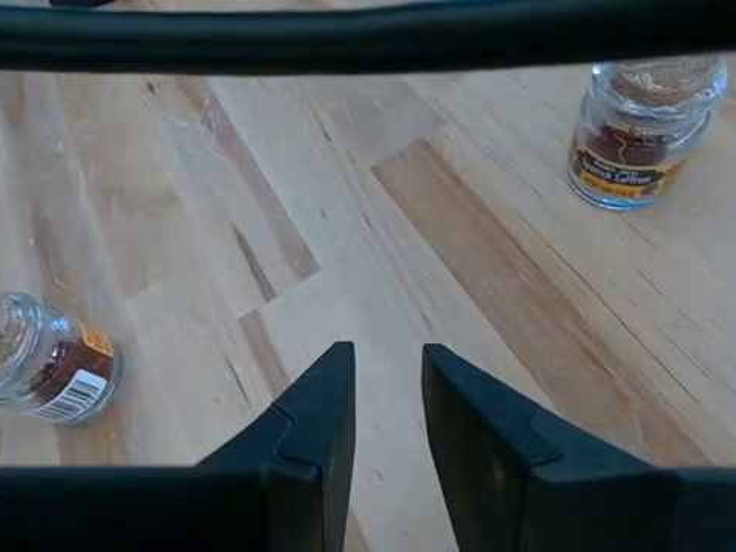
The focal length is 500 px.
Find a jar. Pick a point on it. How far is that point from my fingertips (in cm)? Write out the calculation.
Where the fingertips would meet: pixel (391, 363), depth ≈ 10.9 cm
Jar: pixel (22, 359), depth ≈ 17.1 cm
Ahead = object depth - fingertip depth = 17.1 - 10.9 = 6.2 cm
Right of the fingertips ≈ -12.2 cm
Down from the fingertips ≈ 0.9 cm
Distance = √(ahead² + right² + down²) = √(6.2² + (-12.2)² + 0.9²) = 13.7 cm
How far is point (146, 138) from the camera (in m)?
0.282
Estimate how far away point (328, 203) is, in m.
0.233
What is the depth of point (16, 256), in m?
0.264
